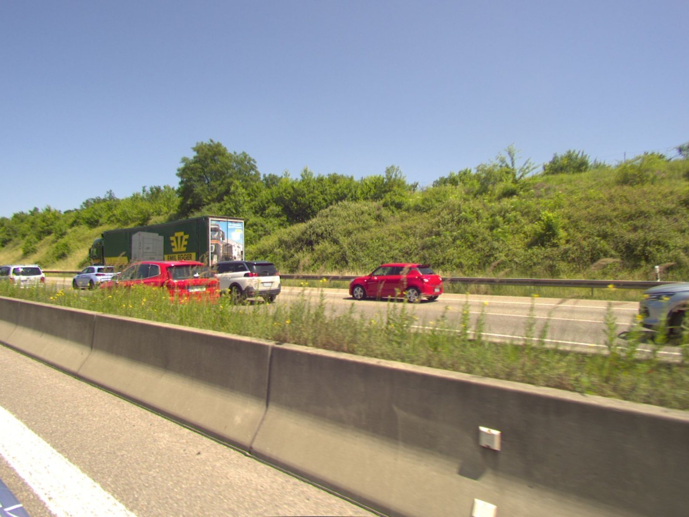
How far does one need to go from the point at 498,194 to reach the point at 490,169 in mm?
3440

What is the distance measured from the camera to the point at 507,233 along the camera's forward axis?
25699 millimetres

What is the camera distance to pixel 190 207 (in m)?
55.0

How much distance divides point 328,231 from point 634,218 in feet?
64.8

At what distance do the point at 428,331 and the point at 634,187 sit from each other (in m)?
23.3

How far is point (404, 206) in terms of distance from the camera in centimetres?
3497

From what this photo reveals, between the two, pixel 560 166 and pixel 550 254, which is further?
pixel 560 166

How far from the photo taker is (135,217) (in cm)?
6623

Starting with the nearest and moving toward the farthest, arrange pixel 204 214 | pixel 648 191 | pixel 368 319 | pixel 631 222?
pixel 368 319 < pixel 631 222 < pixel 648 191 < pixel 204 214

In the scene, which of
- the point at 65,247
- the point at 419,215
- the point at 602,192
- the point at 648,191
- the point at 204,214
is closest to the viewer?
the point at 648,191

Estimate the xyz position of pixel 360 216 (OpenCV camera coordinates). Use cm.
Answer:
(126, -331, 3526)

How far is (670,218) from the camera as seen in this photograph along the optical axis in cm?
2187

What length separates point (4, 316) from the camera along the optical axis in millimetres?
8213

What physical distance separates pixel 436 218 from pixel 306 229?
45.6 feet

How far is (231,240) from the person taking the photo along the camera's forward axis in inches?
939

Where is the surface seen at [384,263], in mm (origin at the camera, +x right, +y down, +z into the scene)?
(2592, 330, 28579)

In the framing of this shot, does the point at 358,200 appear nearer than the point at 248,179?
Yes

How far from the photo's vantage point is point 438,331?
32.9ft

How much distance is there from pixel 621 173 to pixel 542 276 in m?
10.1

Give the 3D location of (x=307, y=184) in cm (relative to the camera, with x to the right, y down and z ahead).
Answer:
(-364, -696, 4161)

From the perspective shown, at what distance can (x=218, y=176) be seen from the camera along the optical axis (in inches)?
2239

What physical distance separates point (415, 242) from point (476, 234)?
169 inches

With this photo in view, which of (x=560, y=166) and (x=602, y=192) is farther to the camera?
(x=560, y=166)
